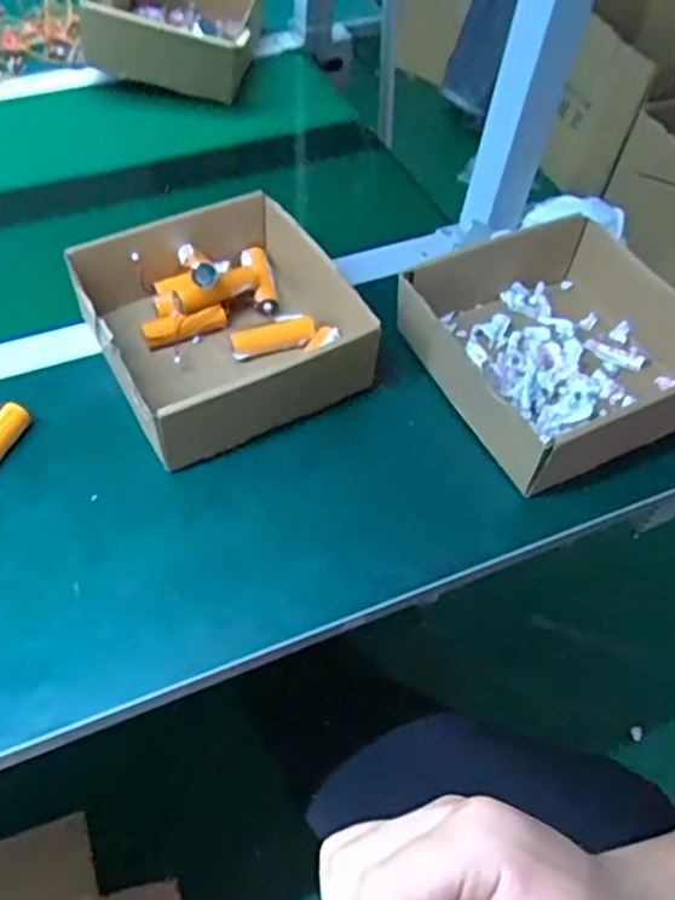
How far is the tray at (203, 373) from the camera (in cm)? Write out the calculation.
Endpoints: (108, 366), (337, 268)
Real span ≈ 20.2 cm
Apparent span = √((337 − 108)² + (366 − 268)²) = 249 px
Focal length ≈ 720 px
Depth = focal length × real span ÷ apparent span = 720 × 20.2 ÷ 249 = 58.4 cm
